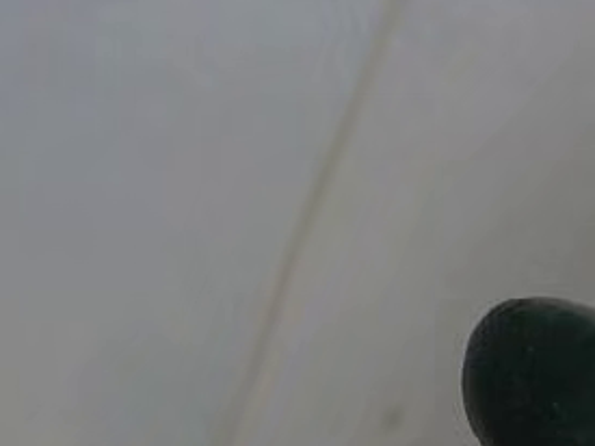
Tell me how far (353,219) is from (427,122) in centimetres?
6.2

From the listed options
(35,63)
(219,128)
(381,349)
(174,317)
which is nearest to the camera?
(35,63)

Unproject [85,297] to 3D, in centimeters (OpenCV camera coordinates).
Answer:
(-10.1, 3.6, 40.9)

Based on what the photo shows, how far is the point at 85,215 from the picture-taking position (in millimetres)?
377

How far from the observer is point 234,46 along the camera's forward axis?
358mm

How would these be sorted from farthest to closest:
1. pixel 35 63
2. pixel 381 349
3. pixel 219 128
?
pixel 381 349 → pixel 219 128 → pixel 35 63

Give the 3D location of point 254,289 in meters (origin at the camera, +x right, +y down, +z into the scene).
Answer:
(-0.024, 0.035, 0.464)

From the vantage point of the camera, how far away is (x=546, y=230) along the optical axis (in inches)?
21.63

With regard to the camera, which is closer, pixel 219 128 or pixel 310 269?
pixel 219 128

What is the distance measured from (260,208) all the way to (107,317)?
9.2cm

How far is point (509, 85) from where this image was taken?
45.0 cm

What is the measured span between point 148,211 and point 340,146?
9.7 cm

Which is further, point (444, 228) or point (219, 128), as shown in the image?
point (444, 228)

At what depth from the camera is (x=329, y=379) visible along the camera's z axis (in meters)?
0.551

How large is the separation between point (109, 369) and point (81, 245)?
0.299ft

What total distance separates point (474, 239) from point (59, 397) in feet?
0.820

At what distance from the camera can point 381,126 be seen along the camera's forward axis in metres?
0.429

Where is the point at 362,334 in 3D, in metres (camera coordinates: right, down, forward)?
(0.037, 0.067, 0.535)

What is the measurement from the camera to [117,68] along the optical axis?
33.9 centimetres

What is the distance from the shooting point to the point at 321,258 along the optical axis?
0.472 meters

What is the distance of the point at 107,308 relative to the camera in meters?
0.421

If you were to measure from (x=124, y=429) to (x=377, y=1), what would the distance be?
0.887 ft

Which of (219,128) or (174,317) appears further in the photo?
(174,317)
